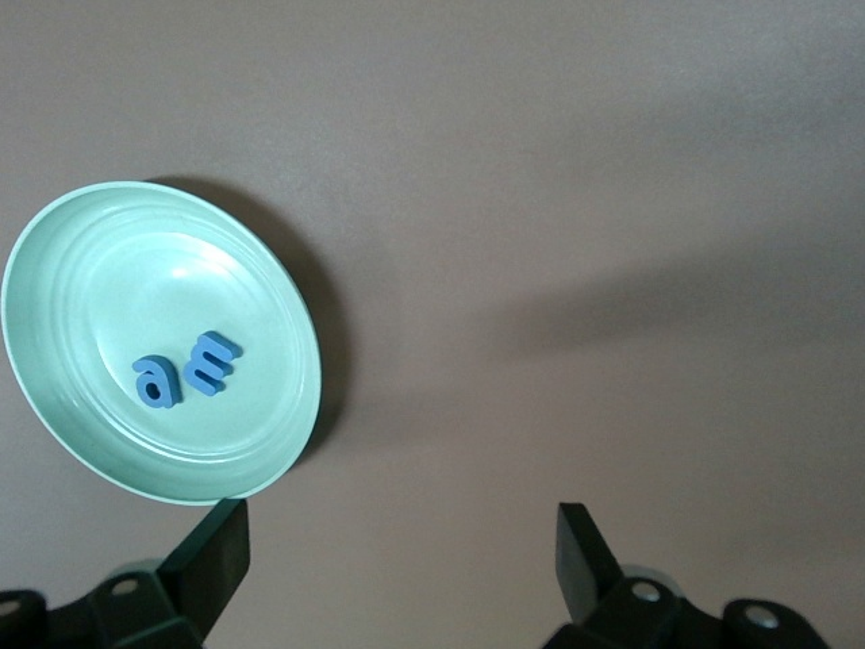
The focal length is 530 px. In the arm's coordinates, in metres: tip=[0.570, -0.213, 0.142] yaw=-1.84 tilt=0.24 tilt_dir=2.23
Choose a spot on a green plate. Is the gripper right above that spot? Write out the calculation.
Green plate: pixel (107, 271)
Spot straight below the gripper: (455, 367)
Gap right in the image ≈ -0.210 m
Gap up in the image ≈ 0.058 m
Image right, in the arm's axes = (cos(yaw), sin(yaw)) = (cos(-1.84), sin(-1.84)) = (-0.266, -0.964)
Image up, in the arm's axes = (-sin(yaw), cos(yaw)) = (0.964, -0.266)
Move = gap right × image right + gap up × image up = -0.210 × (-0.266, -0.964) + 0.058 × (0.964, -0.266) = (0.112, 0.187) m
New position = tip + move = (0.570, -0.213) + (0.112, 0.187) = (0.682, -0.026) m
Length of the move = √(0.112² + 0.187²) = 0.218 m
Lined up (within 0.02 m)? 0.218 ≥ 0.02, so no
